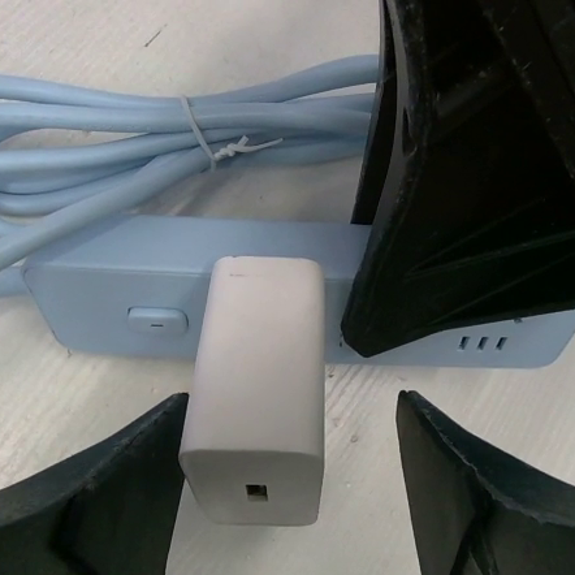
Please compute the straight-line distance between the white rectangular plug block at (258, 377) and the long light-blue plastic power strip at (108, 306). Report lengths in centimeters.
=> ~6.6 cm.
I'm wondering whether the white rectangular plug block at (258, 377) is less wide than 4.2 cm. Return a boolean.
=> True
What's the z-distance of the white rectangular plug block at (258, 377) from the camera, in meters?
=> ~0.125 m.
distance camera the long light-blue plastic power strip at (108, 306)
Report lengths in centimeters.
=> ~16.1 cm.
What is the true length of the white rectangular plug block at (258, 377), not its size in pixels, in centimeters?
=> ~7.7 cm.
